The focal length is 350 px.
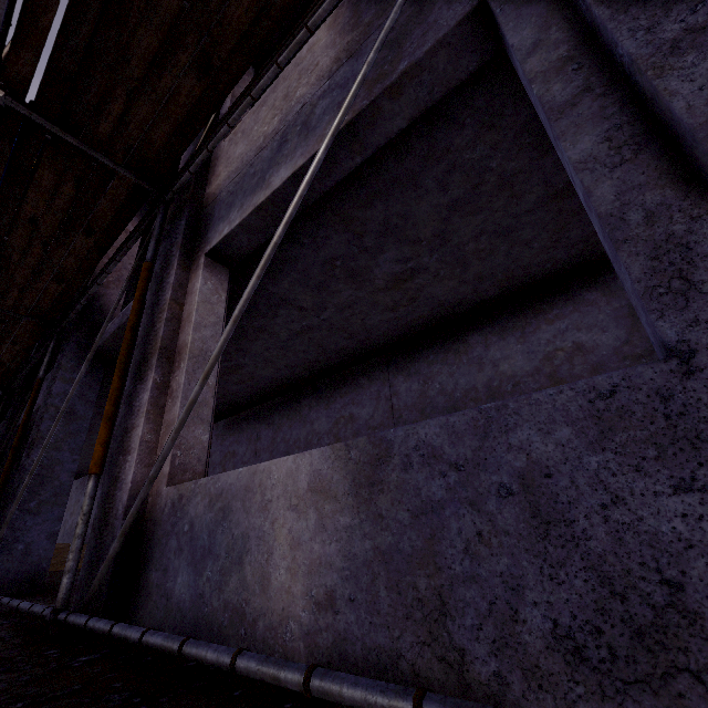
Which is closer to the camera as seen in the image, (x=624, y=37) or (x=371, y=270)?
(x=624, y=37)

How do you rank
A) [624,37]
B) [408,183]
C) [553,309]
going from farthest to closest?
1. [553,309]
2. [408,183]
3. [624,37]

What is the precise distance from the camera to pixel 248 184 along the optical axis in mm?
3363

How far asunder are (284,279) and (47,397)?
462 centimetres

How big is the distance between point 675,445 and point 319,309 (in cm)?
477

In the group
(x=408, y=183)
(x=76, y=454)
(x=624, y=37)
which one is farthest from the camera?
(x=76, y=454)

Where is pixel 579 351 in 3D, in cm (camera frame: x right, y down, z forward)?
(300, -4, 471)

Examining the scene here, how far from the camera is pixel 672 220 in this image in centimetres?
105

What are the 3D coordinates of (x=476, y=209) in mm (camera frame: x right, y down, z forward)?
(1331, -1572, 3855)

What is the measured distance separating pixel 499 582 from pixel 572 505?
32 centimetres

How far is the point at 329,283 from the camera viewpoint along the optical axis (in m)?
4.84

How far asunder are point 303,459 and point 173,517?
128 centimetres

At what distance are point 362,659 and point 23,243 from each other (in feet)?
19.6

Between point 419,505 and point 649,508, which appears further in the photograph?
point 419,505

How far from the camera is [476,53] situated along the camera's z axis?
217cm

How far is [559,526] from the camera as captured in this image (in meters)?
1.00

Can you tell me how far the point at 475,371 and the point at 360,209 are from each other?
315cm

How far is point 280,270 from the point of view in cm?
454

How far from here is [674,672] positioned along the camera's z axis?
78 cm

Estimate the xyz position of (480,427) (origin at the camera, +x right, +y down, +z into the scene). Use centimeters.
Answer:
(44, 25, 122)

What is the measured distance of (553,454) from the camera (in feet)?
3.47

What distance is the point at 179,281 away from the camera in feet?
11.5

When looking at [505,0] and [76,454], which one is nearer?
[505,0]
